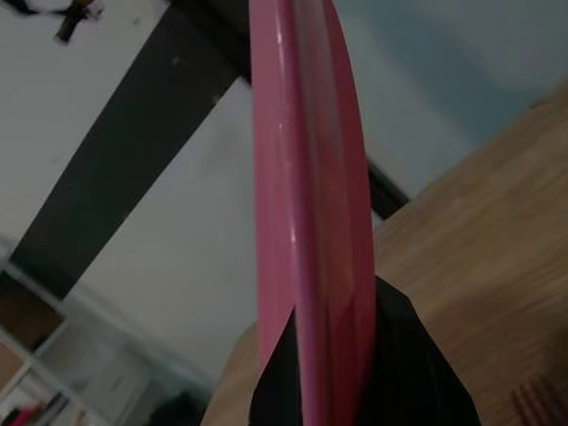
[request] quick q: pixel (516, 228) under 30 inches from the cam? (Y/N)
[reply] Y
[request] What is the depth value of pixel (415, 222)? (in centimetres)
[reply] Close to 47.5 centimetres.
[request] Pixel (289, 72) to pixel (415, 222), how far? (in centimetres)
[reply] About 43.1 centimetres, straight-line.
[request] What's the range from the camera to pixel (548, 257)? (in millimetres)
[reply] Estimated at 294 millimetres.
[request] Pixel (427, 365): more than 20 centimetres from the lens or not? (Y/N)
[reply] N
